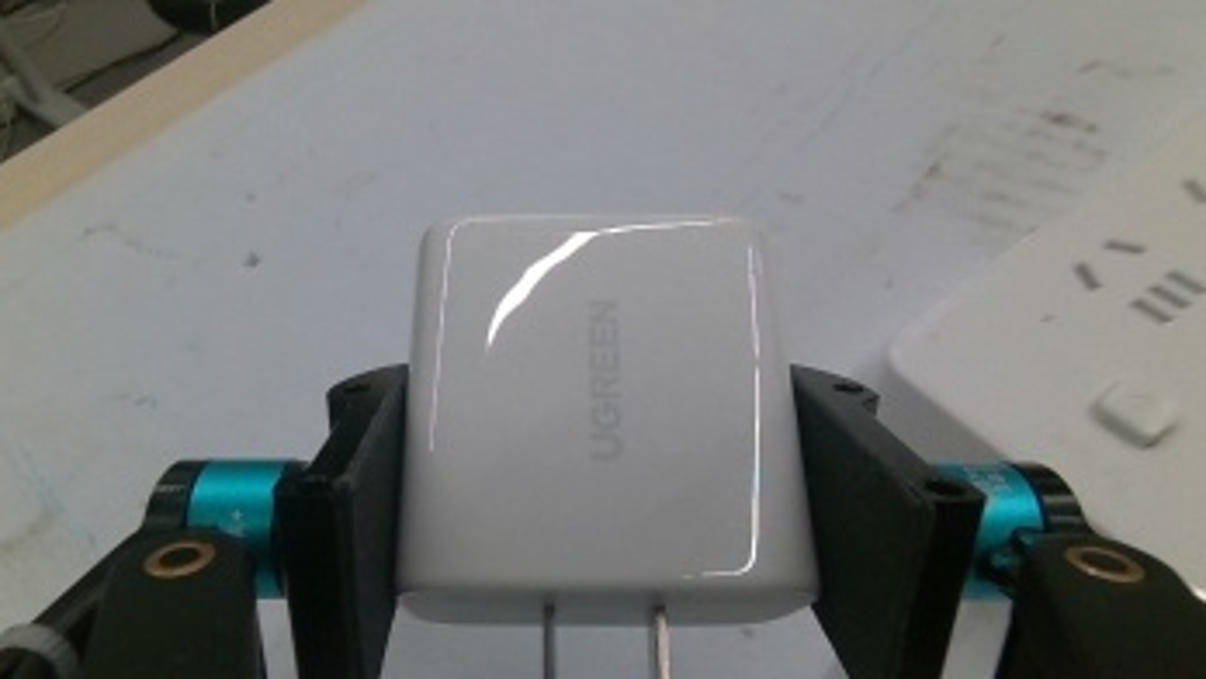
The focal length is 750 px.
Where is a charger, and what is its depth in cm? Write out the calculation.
Pixel: (604, 500)
Edges: (407, 485), (802, 485)
Apparent size = 802 - 407 = 395 px
True size ≈ 5.0 cm
Distance from the camera = focal length · true size / apparent size = 750 · 5.0 / 395 = 9.5 cm
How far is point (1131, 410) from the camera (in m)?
0.145
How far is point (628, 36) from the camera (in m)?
0.291
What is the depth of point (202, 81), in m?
0.316
